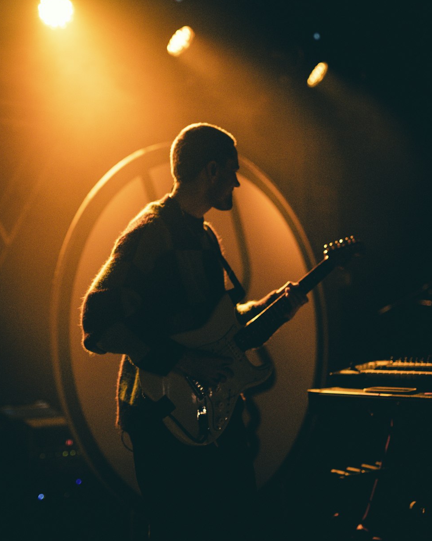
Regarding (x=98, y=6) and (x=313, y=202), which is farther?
(x=313, y=202)

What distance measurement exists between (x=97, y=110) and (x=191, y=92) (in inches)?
28.8

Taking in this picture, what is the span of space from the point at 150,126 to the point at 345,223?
5.50 ft

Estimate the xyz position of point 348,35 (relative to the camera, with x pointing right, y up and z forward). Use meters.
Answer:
(1.00, 1.77, 3.83)

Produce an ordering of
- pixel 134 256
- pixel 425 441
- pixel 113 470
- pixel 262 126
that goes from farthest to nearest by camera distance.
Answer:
pixel 262 126 → pixel 113 470 → pixel 425 441 → pixel 134 256

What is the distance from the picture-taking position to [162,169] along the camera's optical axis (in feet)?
9.88

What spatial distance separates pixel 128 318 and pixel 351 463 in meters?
2.33

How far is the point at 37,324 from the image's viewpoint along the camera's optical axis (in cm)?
325

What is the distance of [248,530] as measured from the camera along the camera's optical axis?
1.90 metres

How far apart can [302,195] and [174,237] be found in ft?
7.23

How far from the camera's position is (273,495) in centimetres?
316

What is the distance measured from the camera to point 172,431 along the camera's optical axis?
1792 mm

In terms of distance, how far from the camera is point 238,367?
6.45 ft

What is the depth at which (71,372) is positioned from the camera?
2657mm

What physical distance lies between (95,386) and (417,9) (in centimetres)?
334

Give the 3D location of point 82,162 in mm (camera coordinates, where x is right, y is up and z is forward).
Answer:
(-870, 706, 3325)

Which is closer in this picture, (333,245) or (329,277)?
(333,245)

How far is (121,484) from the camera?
269 centimetres

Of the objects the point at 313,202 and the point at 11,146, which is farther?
the point at 313,202

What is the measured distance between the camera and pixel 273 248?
3.31m

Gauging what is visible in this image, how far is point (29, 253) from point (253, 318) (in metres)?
1.75

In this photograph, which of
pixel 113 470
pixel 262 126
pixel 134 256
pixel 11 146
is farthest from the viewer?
pixel 262 126

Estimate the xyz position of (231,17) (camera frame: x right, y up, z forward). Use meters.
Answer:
(0.11, 1.80, 3.61)
